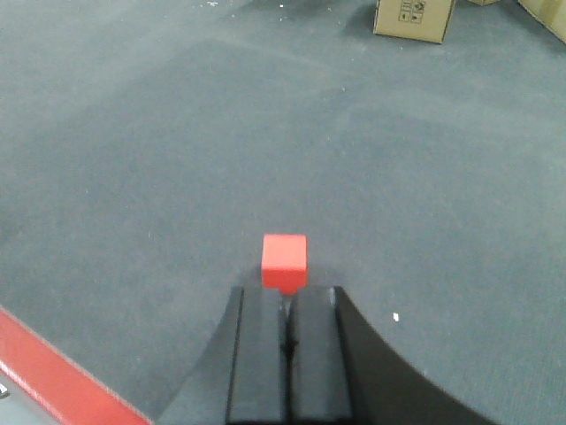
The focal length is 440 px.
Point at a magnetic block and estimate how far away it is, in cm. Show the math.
Position in the image: (283, 262)
Endpoints: (284, 234), (284, 294)
Apparent size = 294 − 234 = 60 px
Real size ≈ 5.0 cm
Depth = focal length × real size ÷ apparent size = 440 × 5.0 ÷ 60 = 36.7 cm
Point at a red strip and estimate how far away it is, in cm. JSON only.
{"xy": [53, 382], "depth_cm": 30.9}
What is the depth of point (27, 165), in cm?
49.4
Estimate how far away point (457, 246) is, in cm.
40.6
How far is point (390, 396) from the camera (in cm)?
7.5
